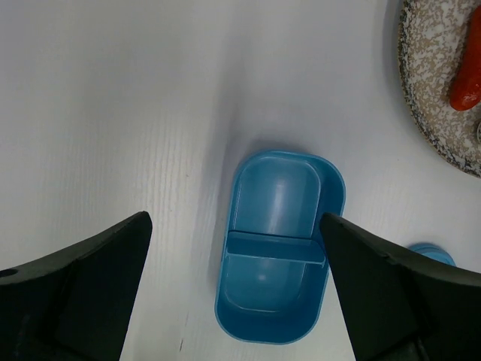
Depth-wise, along the approach, the inner divider seen at x=243, y=244 lies in front of the fingers by 6 cm.
